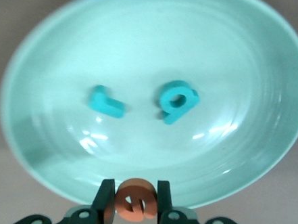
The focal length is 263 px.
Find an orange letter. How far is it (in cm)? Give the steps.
Pixel: (137, 201)
Edge pixels: (135, 178), (135, 221)
Size in pixels = 221 − 178 = 43 px
Real size ≈ 2.5 cm
Depth = focal length × real size ÷ size in pixels = 263 × 2.5 ÷ 43 = 15.3 cm
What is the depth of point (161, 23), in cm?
15.0
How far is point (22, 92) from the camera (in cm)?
15.3
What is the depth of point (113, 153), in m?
0.215
